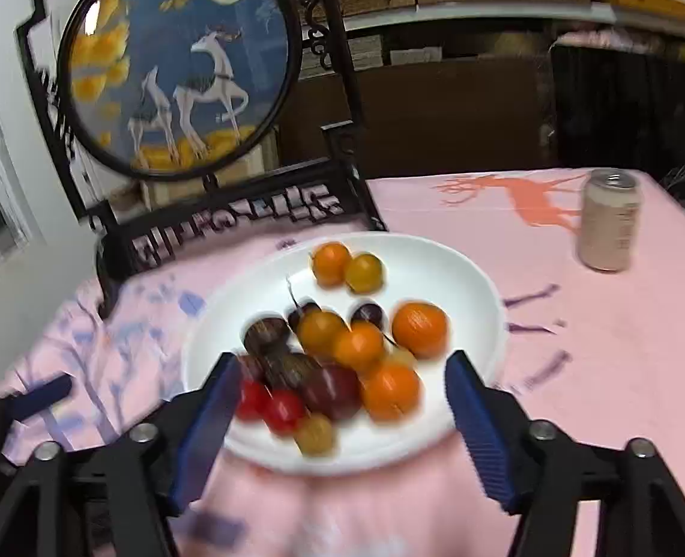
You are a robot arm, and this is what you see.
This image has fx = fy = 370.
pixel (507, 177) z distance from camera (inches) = 19.8
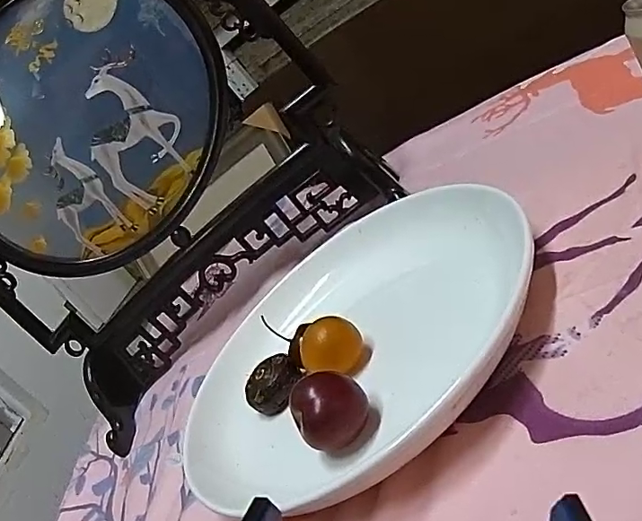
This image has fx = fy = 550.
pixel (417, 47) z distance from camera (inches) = 43.3
